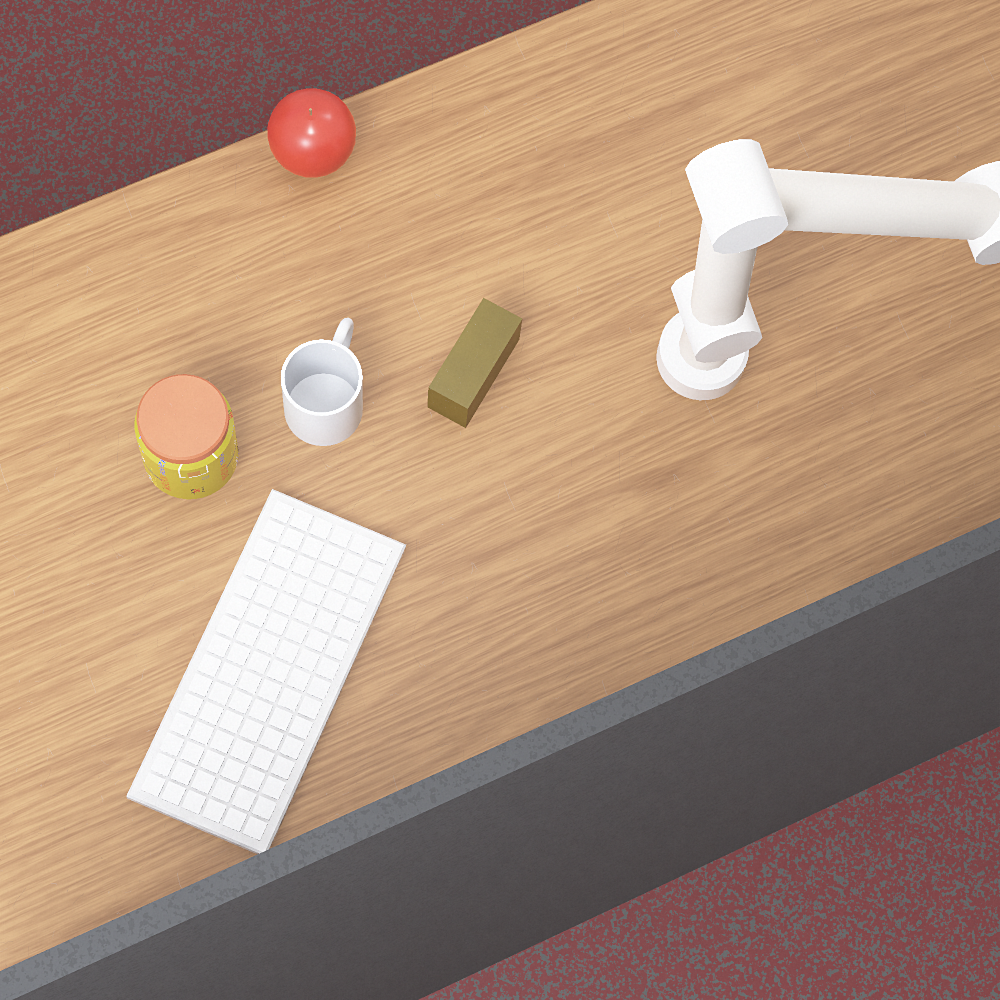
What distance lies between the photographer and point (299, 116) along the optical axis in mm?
2239

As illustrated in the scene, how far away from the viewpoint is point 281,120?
88.37 inches

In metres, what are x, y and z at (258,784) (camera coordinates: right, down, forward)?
(-0.206, 0.243, 2.107)

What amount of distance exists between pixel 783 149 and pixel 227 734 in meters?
0.76

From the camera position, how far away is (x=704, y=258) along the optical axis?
2.00m

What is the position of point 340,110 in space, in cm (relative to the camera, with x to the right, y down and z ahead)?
(-14.6, -35.5, 225.2)

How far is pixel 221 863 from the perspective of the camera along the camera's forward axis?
2.10m

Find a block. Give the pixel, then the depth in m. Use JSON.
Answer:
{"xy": [474, 362], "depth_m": 2.199}

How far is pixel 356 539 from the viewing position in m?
2.18

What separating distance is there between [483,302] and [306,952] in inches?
24.01

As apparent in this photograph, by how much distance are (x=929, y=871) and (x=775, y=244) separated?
0.83 meters

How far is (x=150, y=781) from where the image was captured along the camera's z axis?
2.10 metres

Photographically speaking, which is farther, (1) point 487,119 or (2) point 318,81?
(2) point 318,81

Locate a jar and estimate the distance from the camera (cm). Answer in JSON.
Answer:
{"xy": [186, 436], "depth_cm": 210.7}

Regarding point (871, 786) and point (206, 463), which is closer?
point (206, 463)

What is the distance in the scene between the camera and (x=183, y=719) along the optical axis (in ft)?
6.96

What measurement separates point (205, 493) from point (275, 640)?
0.15m

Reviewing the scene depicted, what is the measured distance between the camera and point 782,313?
2283 mm

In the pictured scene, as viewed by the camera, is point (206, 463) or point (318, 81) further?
point (318, 81)
